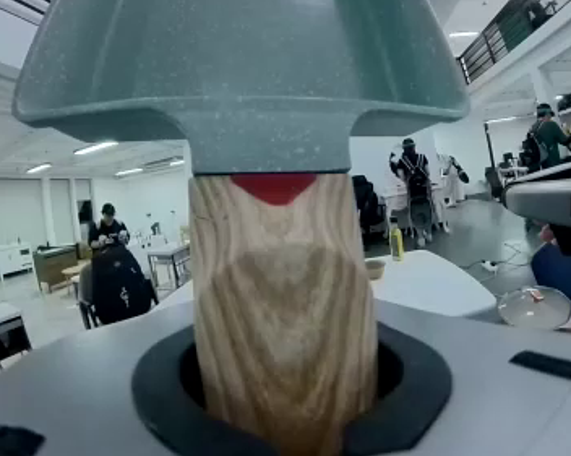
How much distance separates the camera from pixel (416, 289)? In m, please. Answer in JSON.
Answer:
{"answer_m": 0.81}
How much distance separates the camera from pixel (146, 283)? In m, please. Answer in JSON.
Answer:
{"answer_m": 1.54}
How much distance separates the camera from pixel (382, 270)? In m, please. Answer in JSON.
Answer:
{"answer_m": 0.95}
How much distance separates the camera from pixel (456, 192)? In m, please. Answer in JSON.
Answer:
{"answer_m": 5.21}
